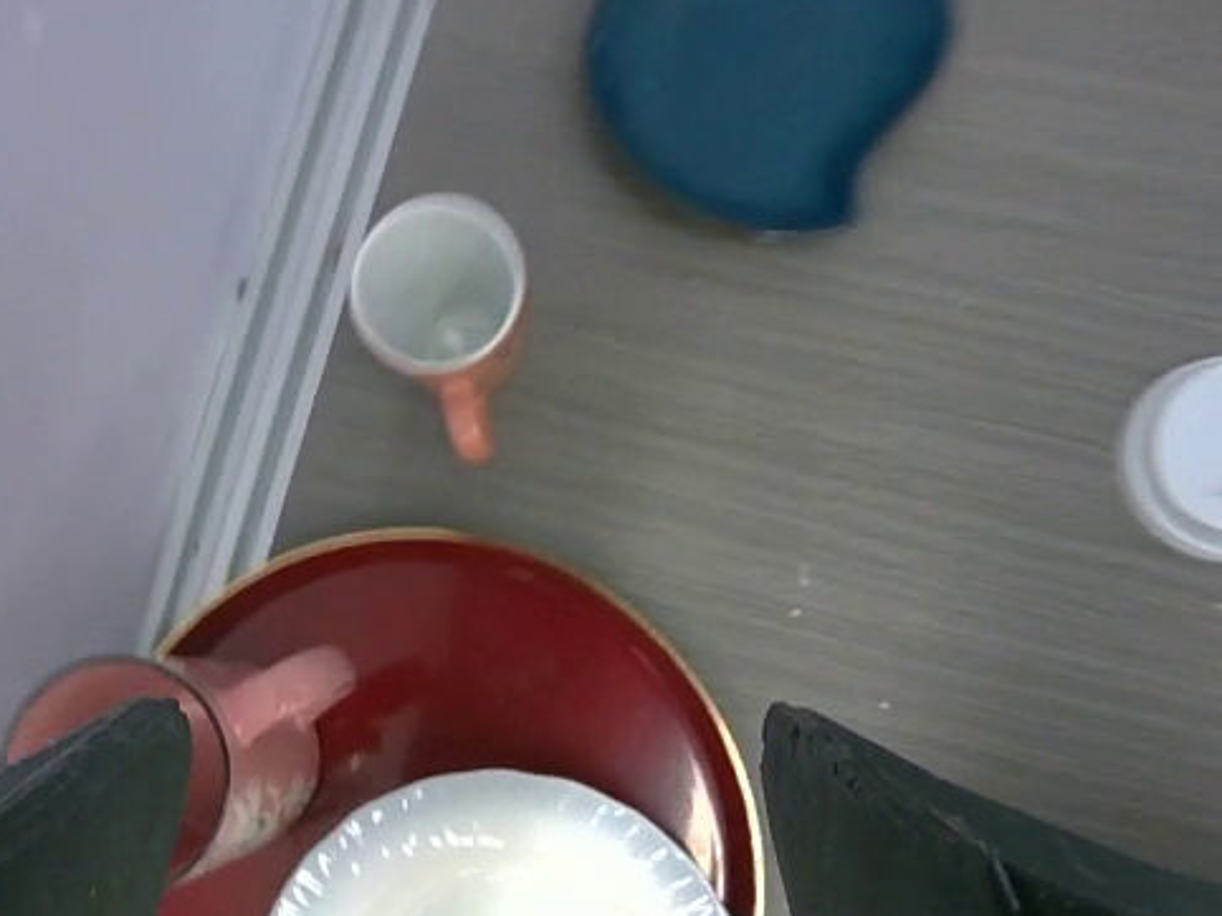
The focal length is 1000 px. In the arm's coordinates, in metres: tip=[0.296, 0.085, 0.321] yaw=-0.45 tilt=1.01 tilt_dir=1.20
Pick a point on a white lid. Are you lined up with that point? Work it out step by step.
White lid: pixel (1215, 433)
Where the gripper would land if lowered vertically: (557, 727)
Error right in the image ≈ 0.282 m
Error up in the image ≈ 0.124 m
Image right, in the arm's axes = (cos(yaw), sin(yaw)) = (cos(-0.45), sin(-0.45)) = (0.900, -0.435)
Image up, in the arm's axes = (-sin(yaw), cos(yaw)) = (0.435, 0.900)
Move = error right · image right + error up · image up = 0.282 · (0.900, -0.435) + 0.124 · (0.435, 0.900) = (0.308, -0.011) m
New position = tip + move = (0.296, 0.085) + (0.308, -0.011) = (0.604, 0.074) m
Length of the move = √(0.308² + (-0.011)²) = 0.308 m
Lined up (within 0.02 m)? 0.308 ≥ 0.02, so no
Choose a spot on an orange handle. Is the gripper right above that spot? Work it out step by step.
Orange handle: pixel (461, 396)
Where the gripper would land if lowered vertically: (557, 727)
Error right in the image ≈ -0.034 m
Error up in the image ≈ 0.131 m
Image right, in the arm's axes = (cos(yaw), sin(yaw)) = (cos(-0.45), sin(-0.45)) = (0.900, -0.435)
Image up, in the arm's axes = (-sin(yaw), cos(yaw)) = (0.435, 0.900)
Move = error right · image right + error up · image up = -0.034 · (0.900, -0.435) + 0.131 · (0.435, 0.900) = (0.026, 0.133) m
New position = tip + move = (0.296, 0.085) + (0.026, 0.133) = (0.322, 0.218) m
Length of the move = √(0.026² + 0.133²) = 0.136 m
Lined up (within 0.02 m)? 0.136 ≥ 0.02, so no
